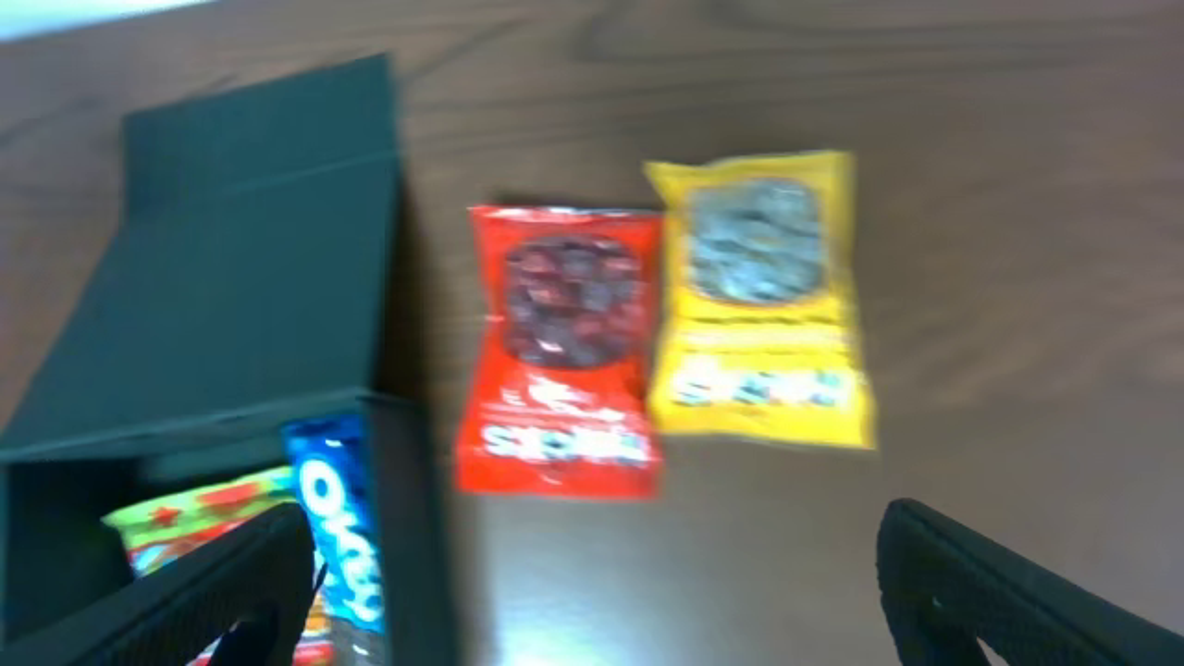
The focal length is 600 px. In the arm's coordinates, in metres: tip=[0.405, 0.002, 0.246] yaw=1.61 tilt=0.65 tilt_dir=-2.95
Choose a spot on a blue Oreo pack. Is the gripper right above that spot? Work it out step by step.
Blue Oreo pack: at (322, 441)
Spot straight below the gripper: (639, 487)
Offset right in the image ≈ -0.168 m
Offset up in the image ≈ 0.024 m
Image right, in the arm's axes = (cos(yaw), sin(yaw)) = (cos(1.61), sin(1.61)) = (-0.039, 0.999)
Image up, in the arm's axes = (-sin(yaw), cos(yaw)) = (-0.999, -0.039)
Move = offset right * image right + offset up * image up = -0.168 * (-0.039, 0.999) + 0.024 * (-0.999, -0.039) = (-0.017, -0.169) m
Target = tip + move = (0.405, 0.002) + (-0.017, -0.169) = (0.388, -0.167) m
Length of the move = sqrt((-0.017)^2 + (-0.169)^2) = 0.170 m
Lined up (within 0.02 m)? 0.170 >= 0.02, so no
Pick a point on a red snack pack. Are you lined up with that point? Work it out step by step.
Red snack pack: at (557, 441)
Spot straight below the gripper: (639, 487)
Offset right in the image ≈ -0.045 m
Offset up in the image ≈ 0.025 m
Image right, in the arm's axes = (cos(yaw), sin(yaw)) = (cos(1.61), sin(1.61)) = (-0.039, 0.999)
Image up, in the arm's axes = (-sin(yaw), cos(yaw)) = (-0.999, -0.039)
Move = offset right * image right + offset up * image up = -0.045 * (-0.039, 0.999) + 0.025 * (-0.999, -0.039) = (-0.023, -0.046) m
Target = tip + move = (0.405, 0.002) + (-0.023, -0.046) = (0.382, -0.044) m
Length of the move = sqrt((-0.023)^2 + (-0.046)^2) = 0.051 m
Lined up (within 0.02 m)? 0.051 >= 0.02, so no
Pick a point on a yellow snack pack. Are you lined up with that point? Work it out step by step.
Yellow snack pack: at (759, 378)
Spot straight below the gripper: (639, 487)
Offset right in the image ≈ 0.065 m
Offset up in the image ≈ 0.058 m
Image right, in the arm's axes = (cos(yaw), sin(yaw)) = (cos(1.61), sin(1.61)) = (-0.039, 0.999)
Image up, in the arm's axes = (-sin(yaw), cos(yaw)) = (-0.999, -0.039)
Move = offset right * image right + offset up * image up = 0.065 * (-0.039, 0.999) + 0.058 * (-0.999, -0.039) = (-0.060, 0.063) m
Target = tip + move = (0.405, 0.002) + (-0.060, 0.063) = (0.345, 0.065) m
Length of the move = sqrt((-0.060)^2 + 0.063^2) = 0.087 m
Lined up (within 0.02 m)? 0.087 >= 0.02, so no
